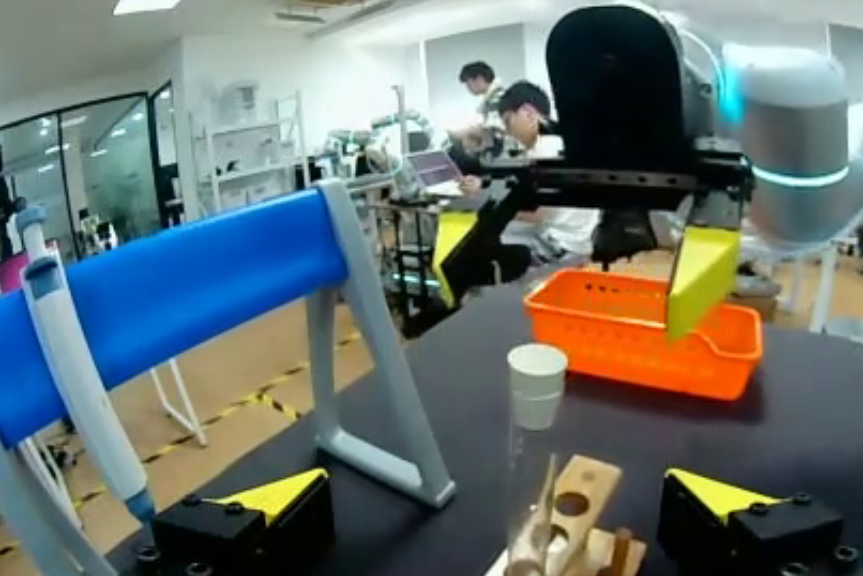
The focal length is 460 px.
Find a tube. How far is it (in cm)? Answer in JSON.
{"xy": [534, 420], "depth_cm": 16.1}
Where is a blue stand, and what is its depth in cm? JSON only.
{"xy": [153, 313], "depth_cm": 19.9}
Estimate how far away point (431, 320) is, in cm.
249.8
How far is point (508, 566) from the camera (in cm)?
20.8
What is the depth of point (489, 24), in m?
5.003
